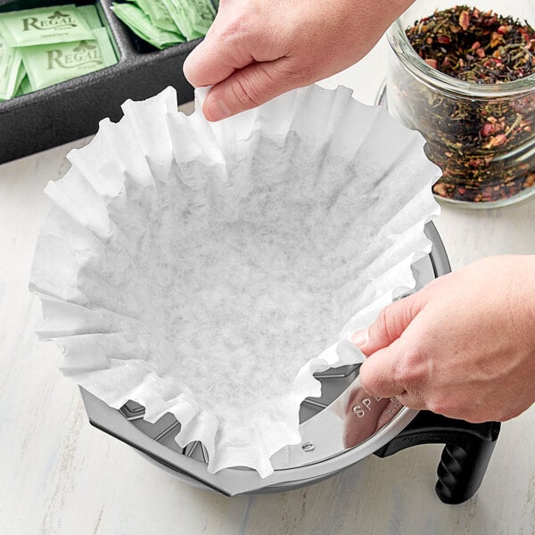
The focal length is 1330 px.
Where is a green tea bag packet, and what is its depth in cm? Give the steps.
Position in the image: (67, 60)
Edge pixels: (26, 70), (112, 47)
Size in the image = √((112 - 26)² + (70 - 47)²) = 89 px
Physical size ≈ 6.4 cm
Depth = focal length × physical size / size in the image = 1330 × 6.4 / 89 = 95.6 cm
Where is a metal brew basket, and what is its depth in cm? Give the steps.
Position in the image: (311, 426)
Edge pixels: (156, 464), (448, 271)
Size in the image = √((448 - 156)² + (464 - 271)²) = 350 px
Physical size ≈ 19.8 cm
Depth = focal length × physical size / size in the image = 1330 × 19.8 / 350 = 75.2 cm
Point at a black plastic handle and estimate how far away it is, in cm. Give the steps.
Position in the image: (454, 454)
Edge pixels: (404, 429), (486, 469)
Size in the image = √((486 - 404)² + (469 - 429)²) = 91 px
Physical size ≈ 5.3 cm
Depth = focal length × physical size / size in the image = 1330 × 5.3 / 91 = 77.5 cm
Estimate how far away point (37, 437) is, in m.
0.870
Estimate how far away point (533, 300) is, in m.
0.680
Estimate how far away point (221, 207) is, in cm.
87.6
